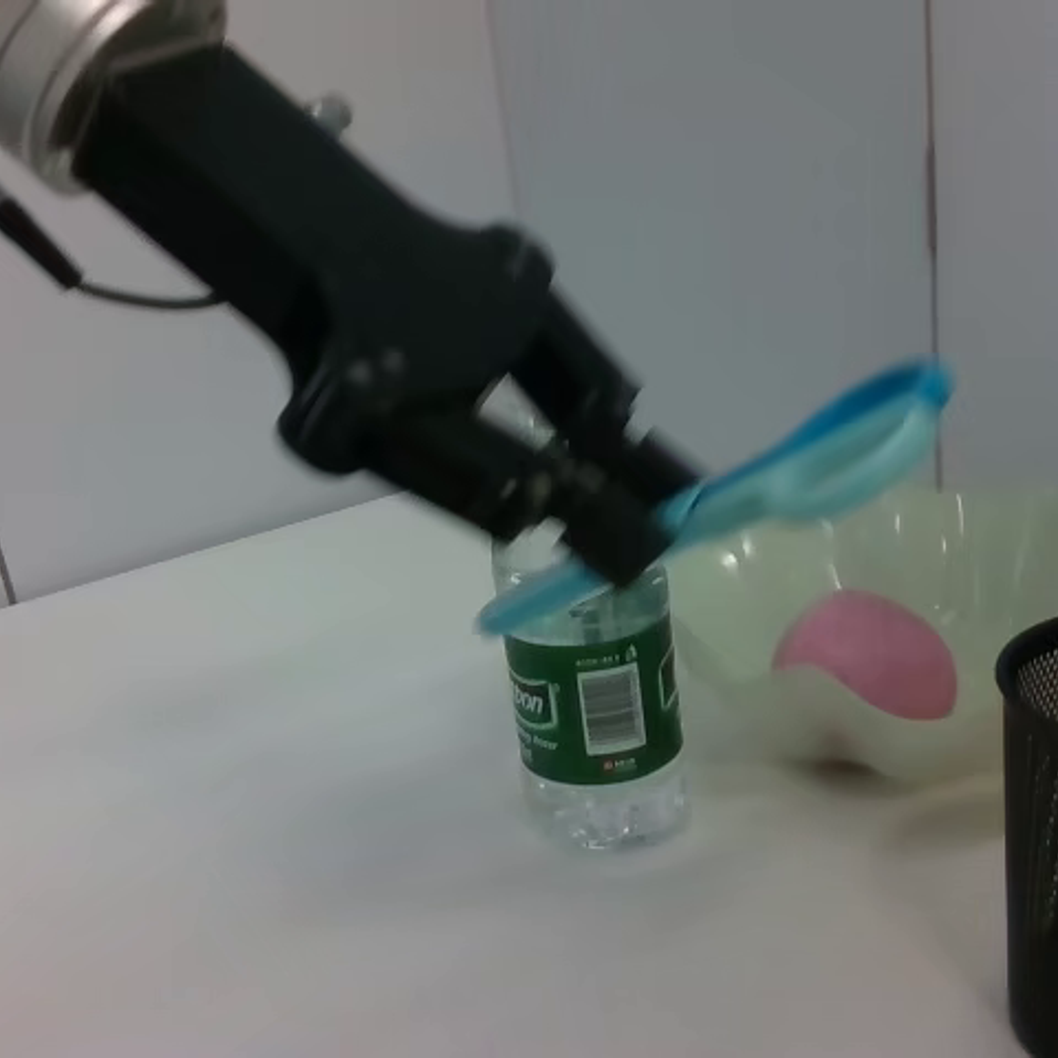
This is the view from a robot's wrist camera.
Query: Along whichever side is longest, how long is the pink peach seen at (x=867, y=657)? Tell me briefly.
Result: Looks like 5.9 cm.
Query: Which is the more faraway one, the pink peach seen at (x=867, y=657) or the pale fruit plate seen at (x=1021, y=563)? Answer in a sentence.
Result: It would be the pale fruit plate.
